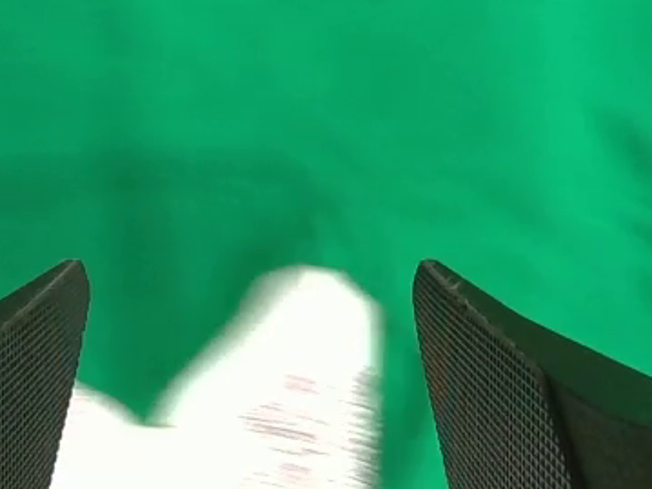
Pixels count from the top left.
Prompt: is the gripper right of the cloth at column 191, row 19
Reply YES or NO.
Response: YES

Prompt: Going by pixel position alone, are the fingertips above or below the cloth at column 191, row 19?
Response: below

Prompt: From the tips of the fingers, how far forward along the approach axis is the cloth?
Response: ~0.089 m

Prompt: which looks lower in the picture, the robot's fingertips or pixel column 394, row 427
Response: pixel column 394, row 427

